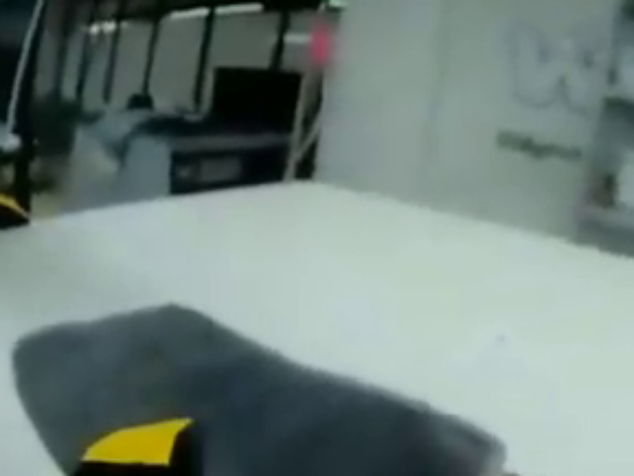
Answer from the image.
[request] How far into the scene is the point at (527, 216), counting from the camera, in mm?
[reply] About 2572 millimeters from the camera.
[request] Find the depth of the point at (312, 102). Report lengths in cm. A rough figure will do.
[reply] Estimated at 295 centimeters.
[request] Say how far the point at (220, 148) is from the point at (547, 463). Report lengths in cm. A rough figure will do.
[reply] Approximately 249 centimeters.
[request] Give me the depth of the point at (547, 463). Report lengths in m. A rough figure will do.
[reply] Its depth is about 0.27 meters.
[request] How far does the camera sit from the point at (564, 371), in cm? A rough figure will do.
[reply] 40 centimeters.
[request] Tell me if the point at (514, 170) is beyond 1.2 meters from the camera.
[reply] Yep
